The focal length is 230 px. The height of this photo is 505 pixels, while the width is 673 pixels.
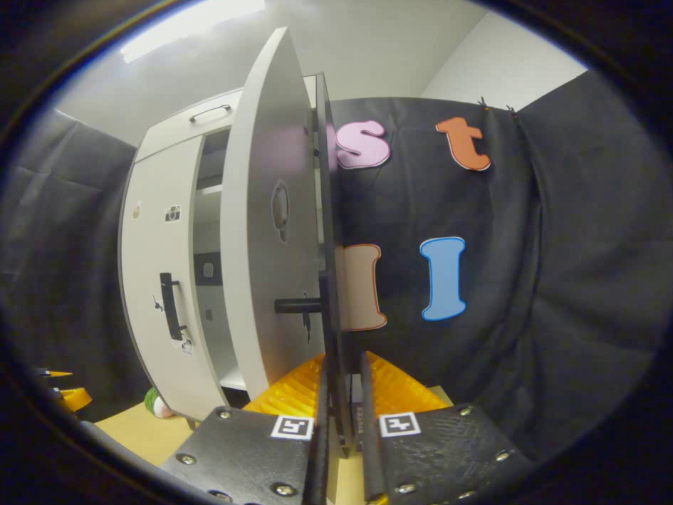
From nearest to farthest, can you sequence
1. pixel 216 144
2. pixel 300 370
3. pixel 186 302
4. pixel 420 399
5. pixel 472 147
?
pixel 420 399
pixel 300 370
pixel 186 302
pixel 216 144
pixel 472 147

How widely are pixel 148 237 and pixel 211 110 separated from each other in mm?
370

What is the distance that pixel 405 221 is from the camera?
0.715 m

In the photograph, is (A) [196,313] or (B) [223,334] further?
(B) [223,334]

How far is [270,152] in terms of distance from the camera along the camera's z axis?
0.477 ft

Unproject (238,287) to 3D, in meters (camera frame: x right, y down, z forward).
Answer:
(-0.050, 0.020, 0.109)

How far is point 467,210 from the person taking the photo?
0.680 meters

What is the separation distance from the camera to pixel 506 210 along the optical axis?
64.2cm

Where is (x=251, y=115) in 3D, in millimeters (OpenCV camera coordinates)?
(-56, -101, 115)

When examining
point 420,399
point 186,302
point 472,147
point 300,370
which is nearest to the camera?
point 420,399

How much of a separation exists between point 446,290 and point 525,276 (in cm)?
34.7

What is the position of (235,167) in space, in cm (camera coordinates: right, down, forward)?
(-5.7, -5.5, 11.2)

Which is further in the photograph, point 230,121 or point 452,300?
point 452,300

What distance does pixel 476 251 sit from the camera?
67.7 cm

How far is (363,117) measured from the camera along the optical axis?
0.754 m

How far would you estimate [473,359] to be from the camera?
70.1cm

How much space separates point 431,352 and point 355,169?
2.635 feet

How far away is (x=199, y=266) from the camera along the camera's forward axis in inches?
27.31

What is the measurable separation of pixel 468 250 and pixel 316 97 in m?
0.685

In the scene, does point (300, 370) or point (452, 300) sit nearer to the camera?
point (300, 370)

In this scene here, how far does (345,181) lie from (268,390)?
2.429ft

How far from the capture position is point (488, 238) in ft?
2.191

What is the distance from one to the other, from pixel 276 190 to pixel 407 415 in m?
0.173
